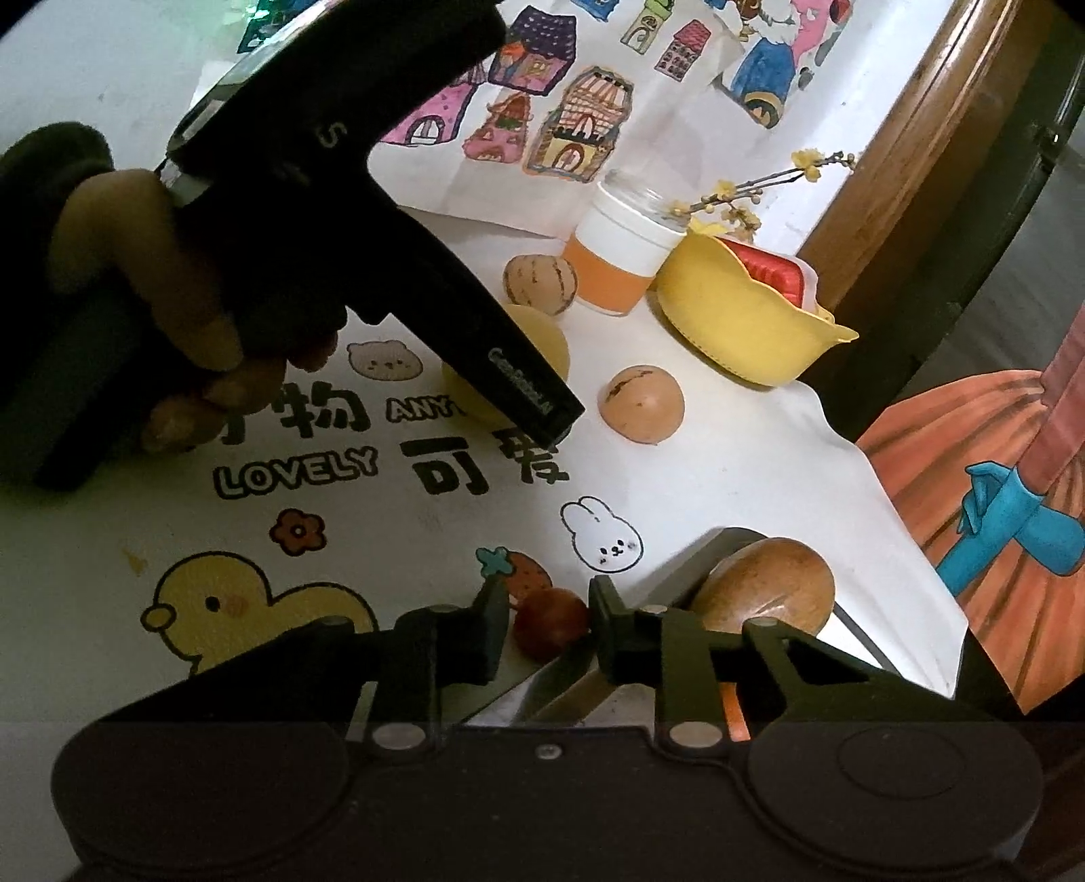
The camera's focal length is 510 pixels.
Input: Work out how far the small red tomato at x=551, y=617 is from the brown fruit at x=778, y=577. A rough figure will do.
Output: around 4 in
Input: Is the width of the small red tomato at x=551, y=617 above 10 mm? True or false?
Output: true
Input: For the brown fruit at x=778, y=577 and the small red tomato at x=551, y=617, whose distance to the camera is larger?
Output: the brown fruit
